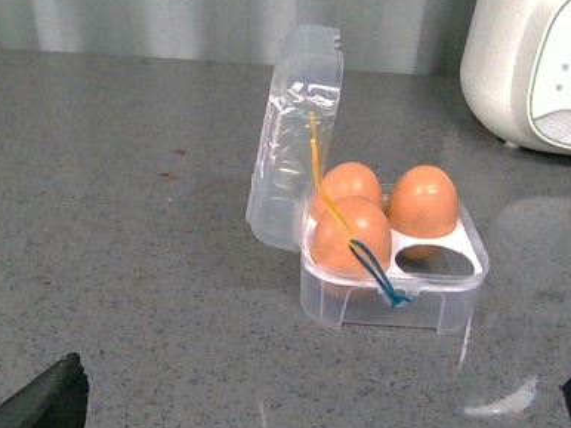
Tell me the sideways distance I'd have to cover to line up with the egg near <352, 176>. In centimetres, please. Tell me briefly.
Just about 3.7 cm to the right.
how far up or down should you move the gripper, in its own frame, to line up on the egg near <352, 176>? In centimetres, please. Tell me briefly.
It's 6.3 cm down.
